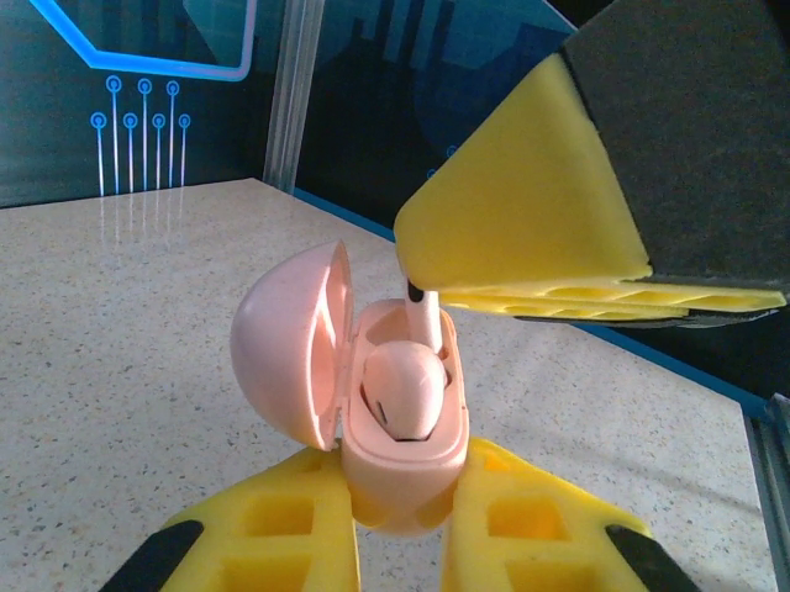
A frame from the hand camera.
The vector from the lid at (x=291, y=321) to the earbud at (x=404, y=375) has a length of 2cm.
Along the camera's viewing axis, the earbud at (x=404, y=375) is 7cm out.
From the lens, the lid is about 7cm away.
